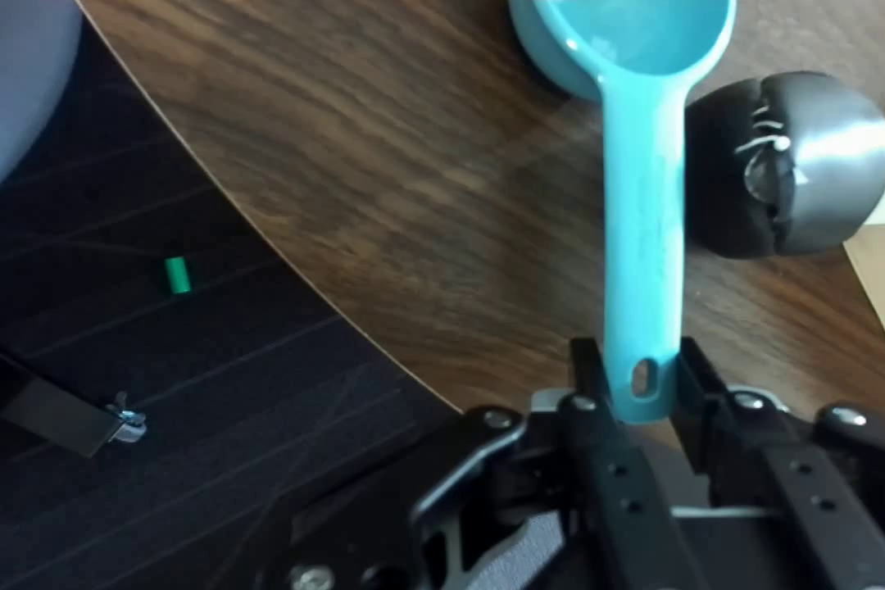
Q: Does the right half of the photo contain less or more of the handle than the left half? Return JSON.
A: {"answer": "more"}
Q: Does the handle come before or after the image centre in a right-to-left scan? Return JSON.
A: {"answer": "before"}
